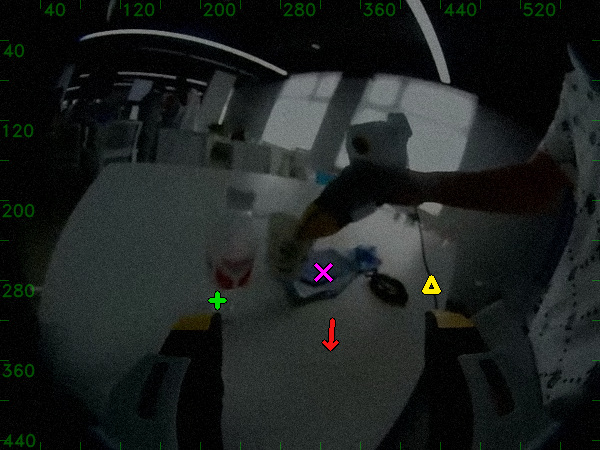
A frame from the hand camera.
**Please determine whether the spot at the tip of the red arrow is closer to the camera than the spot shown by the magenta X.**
Yes

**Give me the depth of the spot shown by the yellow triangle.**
58.0 cm

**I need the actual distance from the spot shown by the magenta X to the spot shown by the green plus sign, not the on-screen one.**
24.0 cm

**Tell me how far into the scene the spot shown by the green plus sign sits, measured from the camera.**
23.0 cm

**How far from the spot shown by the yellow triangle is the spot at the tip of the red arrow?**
49.2 cm

